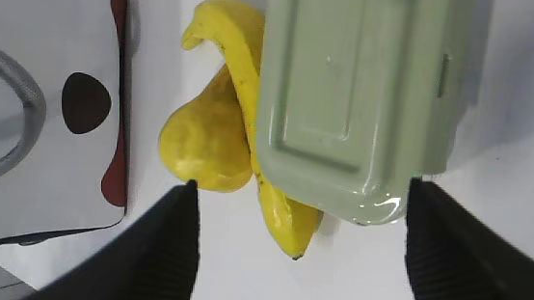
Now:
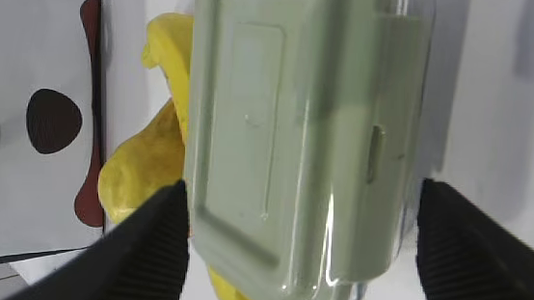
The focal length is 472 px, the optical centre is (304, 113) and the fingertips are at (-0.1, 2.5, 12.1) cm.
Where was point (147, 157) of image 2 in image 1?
[209, 115]
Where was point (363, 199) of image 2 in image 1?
[434, 109]
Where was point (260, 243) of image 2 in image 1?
[340, 158]
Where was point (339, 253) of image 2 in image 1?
[415, 153]
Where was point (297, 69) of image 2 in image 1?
[379, 16]
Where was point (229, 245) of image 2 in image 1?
[308, 167]
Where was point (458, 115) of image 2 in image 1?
[490, 59]
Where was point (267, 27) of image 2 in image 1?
out of view
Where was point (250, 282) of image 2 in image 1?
[328, 193]
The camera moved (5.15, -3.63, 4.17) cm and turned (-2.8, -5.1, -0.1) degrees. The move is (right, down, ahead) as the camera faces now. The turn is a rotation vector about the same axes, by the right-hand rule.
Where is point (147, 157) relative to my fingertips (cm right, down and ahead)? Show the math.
In image 1: (209, 115)
Lens distortion: small
With the camera's turn undone = (209, 115) rotated by (2.8, 5.1, 0.1) degrees = (252, 92)
Disparity in x = 252 - 147 = 105 px
Pixels from centre = 252 - 304 = -52 px
Depth = (focal length * move right - pixels from centre * move ahead) / disparity = (472 * 5.15 - (-52) * 4.17) / 105 = (2430.8 - (-216.84)) / 105 = 2647.64 / 105 = 25.2 cm
Right of the camera = (x - centre x) * depth / focal length = (147 - 304) * 25.2 / 472 = -8.4 cm
Down from the camera = (y - centre y) * depth / focal length = (157 - 113) * 25.2 / 472 = 2.3 cm
Offset = (right, down, depth) - fingertips = (-8.4, 2.3, 25.2) - (-0.1, 2.5, 12.1) = (-8.3, -0.2, 13.1) cm
Between the fingers? no
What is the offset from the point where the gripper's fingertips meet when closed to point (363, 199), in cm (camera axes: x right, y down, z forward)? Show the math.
In image 1: (434, 109)
Lens distortion: small
With the camera's turn undone = (434, 109) rotated by (2.8, 5.1, 0.1) degrees = (481, 86)
Disparity in x = 481 - 363 = 118 px
Pixels from centre = 481 - 304 = 177 px
Depth = (focal length * move right - pixels from centre * move ahead) / disparity = (472 * 5.15 - 177 * 4.17) / 118 = (2430.8 - 738.09) / 118 = 1692.71 / 118 = 14.3 cm
Right of the camera = (x - centre x) * depth / focal length = (363 - 304) * 14.3 / 472 = 1.8 cm
Down from the camera = (y - centre y) * depth / focal length = (199 - 113) * 14.3 / 472 = 2.6 cm
Offset = (right, down, depth) - fingertips = (1.8, 2.6, 14.3) - (-0.1, 2.5, 12.1) = (1.9, 0.1, 2.2) cm
Between the fingers? no
